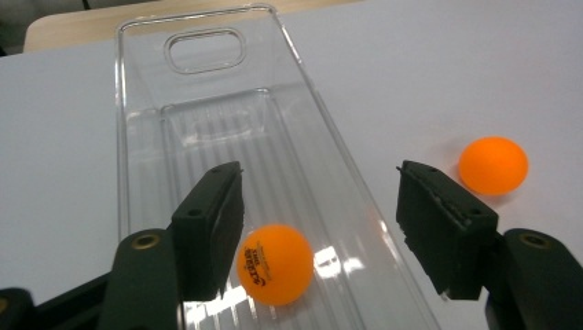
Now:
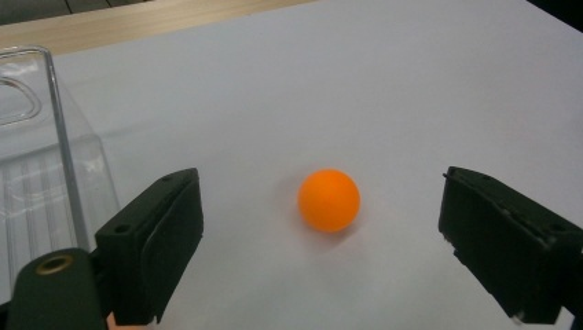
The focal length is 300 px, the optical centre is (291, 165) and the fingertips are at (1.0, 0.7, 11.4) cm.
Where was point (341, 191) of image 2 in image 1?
[509, 159]
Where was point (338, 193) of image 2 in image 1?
[506, 160]
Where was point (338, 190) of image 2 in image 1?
[507, 157]
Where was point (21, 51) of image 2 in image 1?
[254, 7]
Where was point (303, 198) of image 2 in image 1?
[470, 160]
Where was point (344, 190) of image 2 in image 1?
[512, 158]
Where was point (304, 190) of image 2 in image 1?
[472, 152]
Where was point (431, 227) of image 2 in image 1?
out of view
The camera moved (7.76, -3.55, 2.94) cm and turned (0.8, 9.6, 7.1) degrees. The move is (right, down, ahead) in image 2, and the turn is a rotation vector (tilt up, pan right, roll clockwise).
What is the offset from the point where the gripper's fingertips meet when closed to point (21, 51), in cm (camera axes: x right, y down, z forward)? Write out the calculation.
Match in image 1: (254, 7)
Lens distortion: small
Without the rotation = (254, 7) rotated by (-0.8, -9.6, -7.1) degrees = (182, 15)
Shift in x = 182 - 21 = 161 px
Pixels from centre = 182 - 291 = -109 px
Depth = (focal length * move right - pixels from centre * move ahead) / shift = (300 * 7.76 - (-109) * 2.94) / 161 = (2328 - (-320.46)) / 161 = 2648.46 / 161 = 16.5 cm
Right of the camera ~ -15.0 cm
Down from the camera ~ -6.3 cm
Offset = (right, down, depth) - fingertips = (-15.0, -6.3, 16.5) - (1.0, 0.7, 11.4) = (-16.0, -7.0, 5.1) cm
Between the fingers? no
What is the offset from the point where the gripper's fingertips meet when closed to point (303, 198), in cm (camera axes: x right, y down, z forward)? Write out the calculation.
Match in image 1: (470, 160)
Lens distortion: small
Without the rotation = (470, 160) rotated by (-0.8, -9.6, -7.1) degrees = (406, 147)
Shift in x = 406 - 303 = 103 px
Pixels from centre = 406 - 291 = 115 px
Depth = (focal length * move right - pixels from centre * move ahead) / shift = (300 * 7.76 - 115 * 2.94) / 103 = (2328 - 338.1) / 103 = 1989.9 / 103 = 19.3 cm
Right of the camera = (x - centre x) * depth / focal length = (303 - 291) * 19.3 / 300 = 0.8 cm
Down from the camera = (y - centre y) * depth / focal length = (198 - 165) * 19.3 / 300 = 2.1 cm
Offset = (right, down, depth) - fingertips = (0.8, 2.1, 19.3) - (1.0, 0.7, 11.4) = (-0.2, 1.4, 7.9) cm
Between the fingers? no
